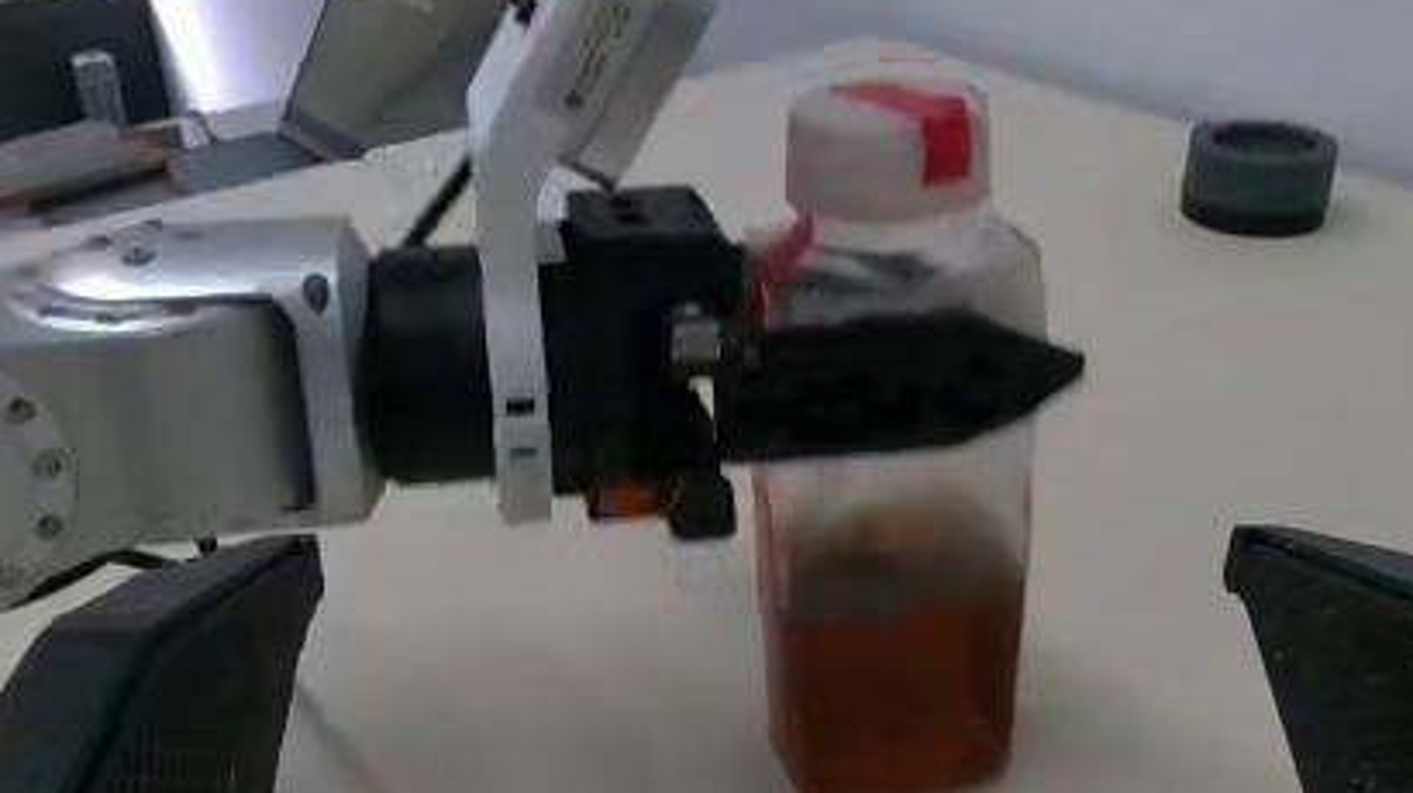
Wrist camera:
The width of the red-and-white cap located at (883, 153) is 0.037 m.
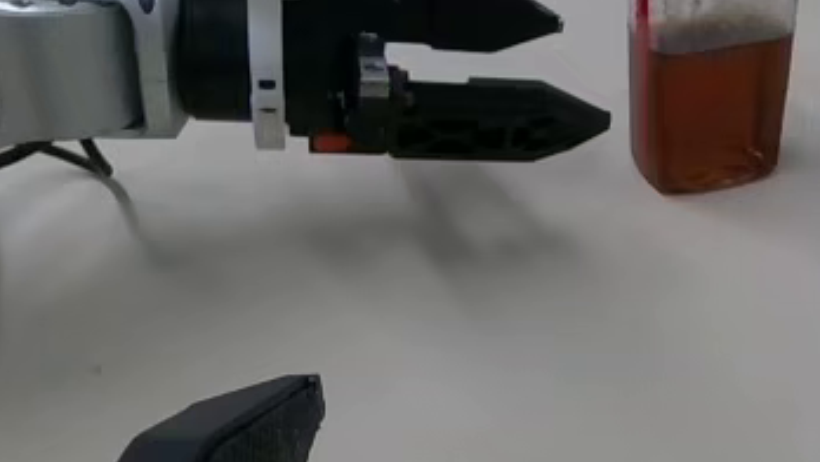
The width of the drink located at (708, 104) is 0.059 m.
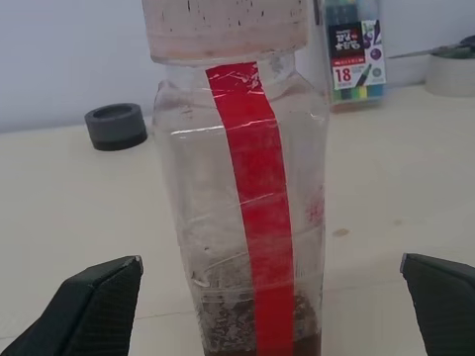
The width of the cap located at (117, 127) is 0.060 m.
